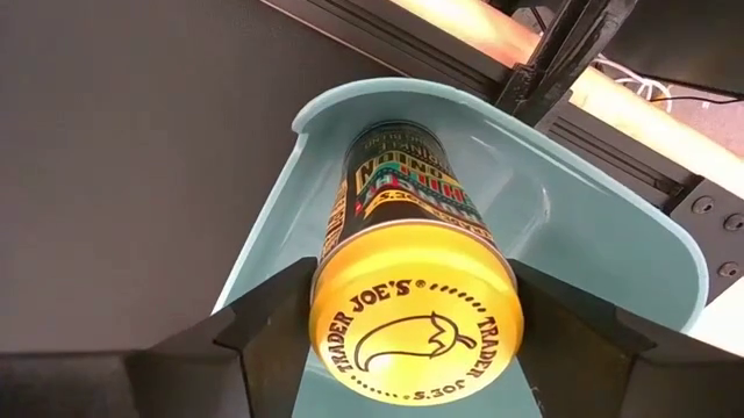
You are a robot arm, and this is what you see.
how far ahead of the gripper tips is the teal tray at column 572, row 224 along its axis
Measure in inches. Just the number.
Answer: 2.3
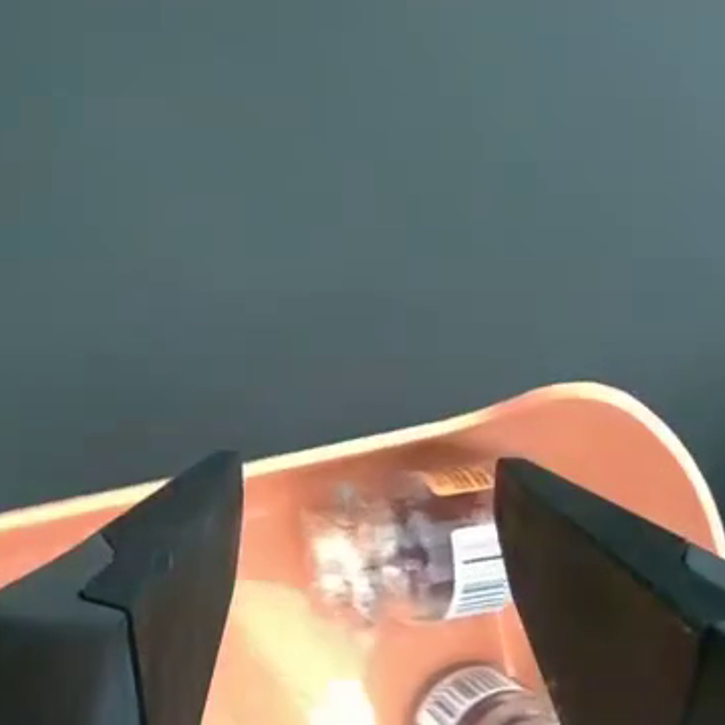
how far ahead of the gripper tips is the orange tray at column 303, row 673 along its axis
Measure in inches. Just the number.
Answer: 2.0
